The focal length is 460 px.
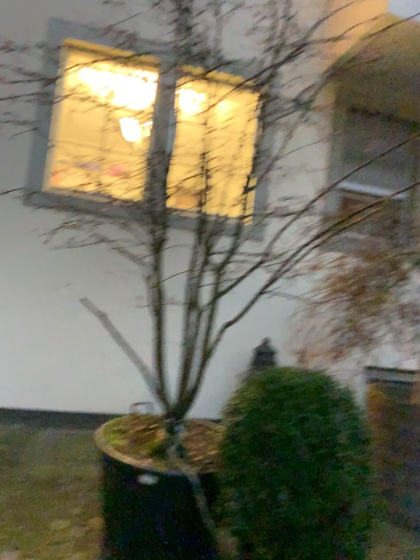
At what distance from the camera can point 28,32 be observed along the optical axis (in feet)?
12.2

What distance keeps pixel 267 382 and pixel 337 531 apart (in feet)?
1.77

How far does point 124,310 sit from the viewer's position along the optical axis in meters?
3.92

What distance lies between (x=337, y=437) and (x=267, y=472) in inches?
10.7

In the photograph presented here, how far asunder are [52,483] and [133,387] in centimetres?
130

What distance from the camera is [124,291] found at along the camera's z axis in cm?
392

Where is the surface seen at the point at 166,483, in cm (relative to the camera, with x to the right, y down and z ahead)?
(-18, 90, 198)

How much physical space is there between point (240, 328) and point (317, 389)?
2.13 m

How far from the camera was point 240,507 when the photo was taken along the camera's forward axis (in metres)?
1.66

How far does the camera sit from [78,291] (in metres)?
3.80

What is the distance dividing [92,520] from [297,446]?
4.34 feet

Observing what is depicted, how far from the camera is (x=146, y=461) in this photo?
2082 mm

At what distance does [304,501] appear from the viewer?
157cm

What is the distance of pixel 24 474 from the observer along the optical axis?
9.00ft

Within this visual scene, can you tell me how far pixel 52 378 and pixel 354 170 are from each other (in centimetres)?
304

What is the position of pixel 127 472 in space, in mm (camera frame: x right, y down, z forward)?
(-374, 902, 2109)

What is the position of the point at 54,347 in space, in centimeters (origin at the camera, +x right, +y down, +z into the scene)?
(-124, 60, 374)

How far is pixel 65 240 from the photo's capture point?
12.2 feet
